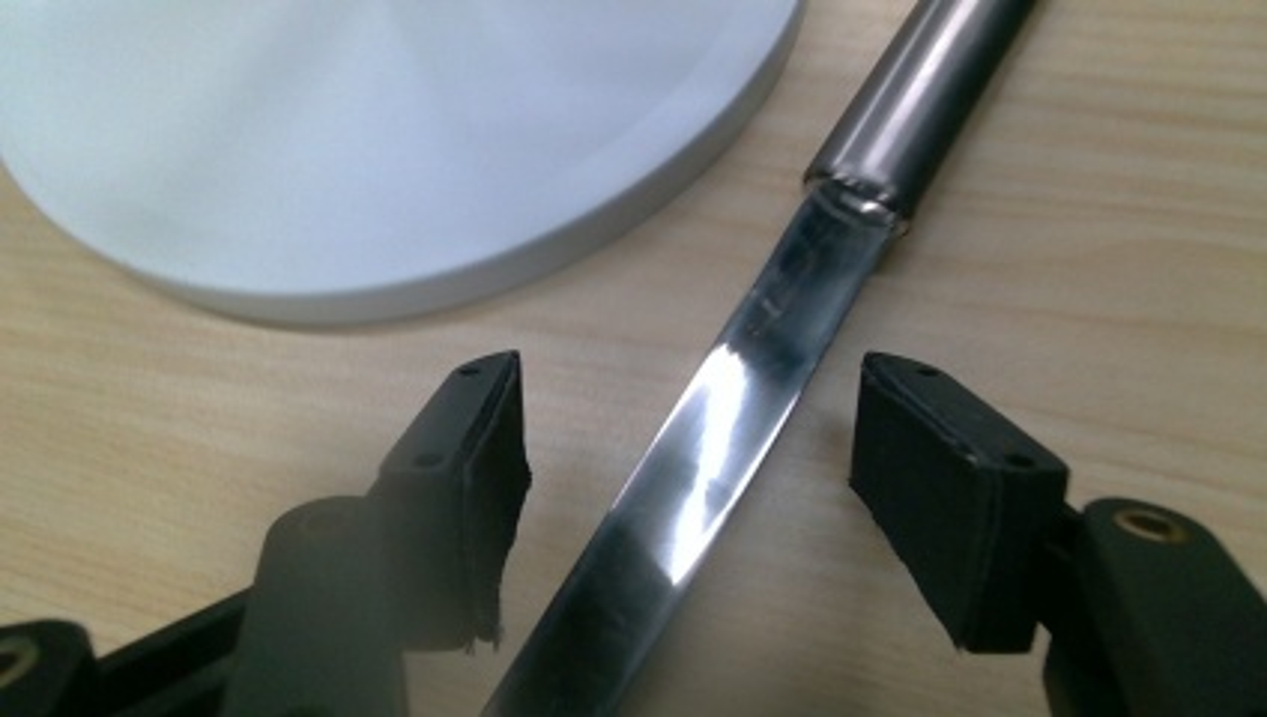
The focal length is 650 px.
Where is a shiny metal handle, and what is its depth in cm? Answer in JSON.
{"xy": [894, 132], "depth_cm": 11.9}
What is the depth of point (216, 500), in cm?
12.1
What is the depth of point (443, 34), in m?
0.142
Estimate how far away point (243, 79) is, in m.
0.143
